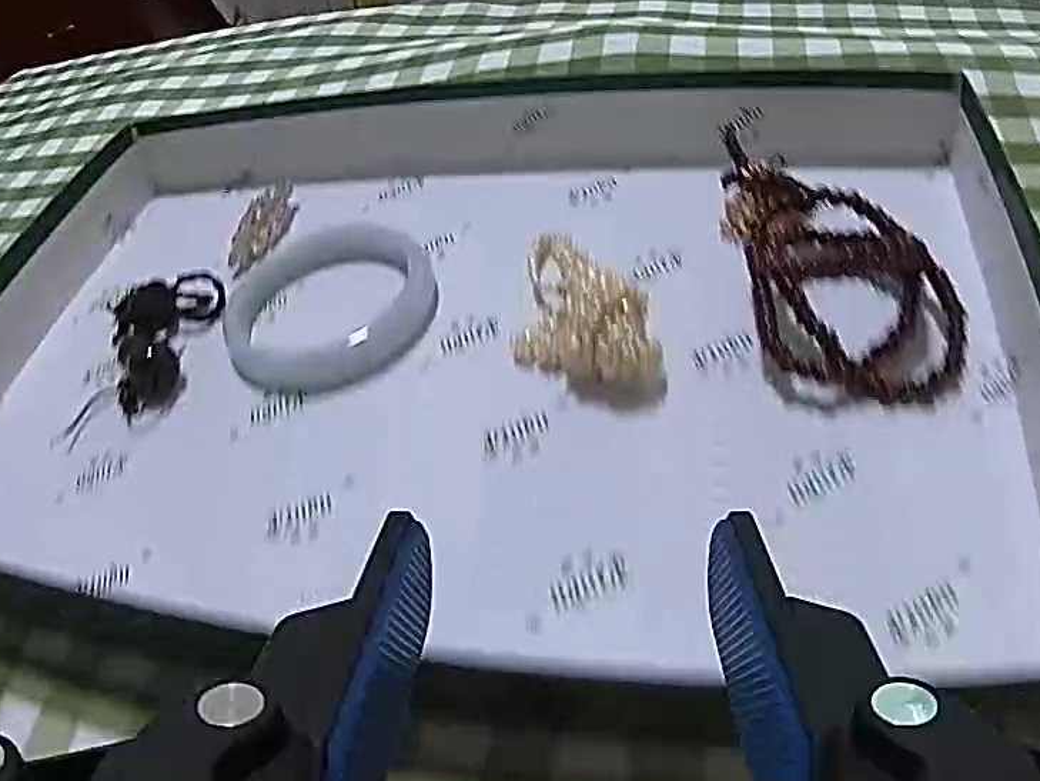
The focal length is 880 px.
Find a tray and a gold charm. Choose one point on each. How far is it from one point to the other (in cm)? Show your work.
Tray: pixel (963, 523), depth: about 18.3 cm
Gold charm: pixel (589, 336), depth: about 22.4 cm
Gap across the image: about 9.5 cm
Depth gap = 22.4 - 18.3 = 4.1 cm
Total distance = sqrt(gap across the image^2 + depth gap^2) = sqrt(9.5^2 + 4.1^2) = 10.3 cm
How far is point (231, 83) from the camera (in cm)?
44.3
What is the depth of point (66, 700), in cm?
17.8
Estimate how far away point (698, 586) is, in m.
0.18
